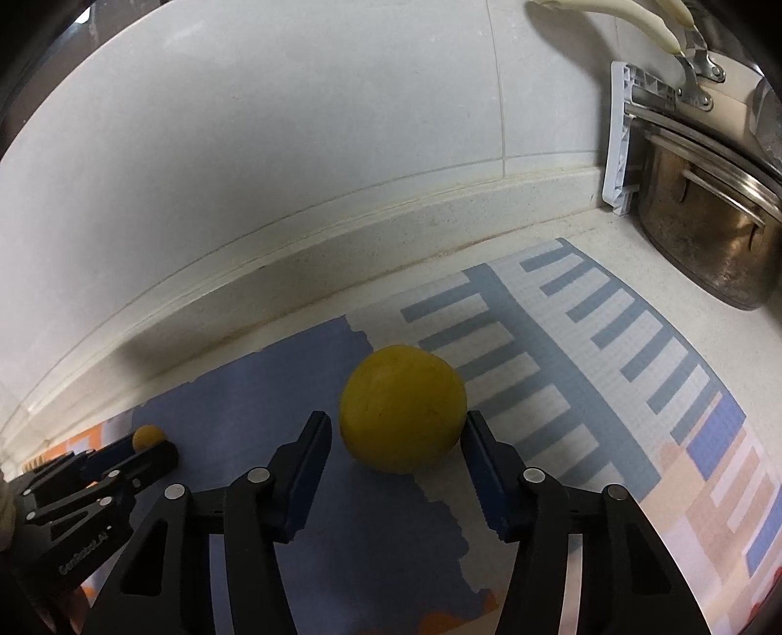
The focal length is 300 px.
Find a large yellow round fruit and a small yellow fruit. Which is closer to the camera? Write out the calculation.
Large yellow round fruit: pixel (403, 404), depth ≈ 9.4 cm
Small yellow fruit: pixel (147, 435), depth ≈ 12.5 cm
Comparison: 9.4 < 12.5
Closer: large yellow round fruit
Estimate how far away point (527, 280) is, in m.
0.185
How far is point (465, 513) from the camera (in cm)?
10.5
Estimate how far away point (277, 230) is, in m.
0.178
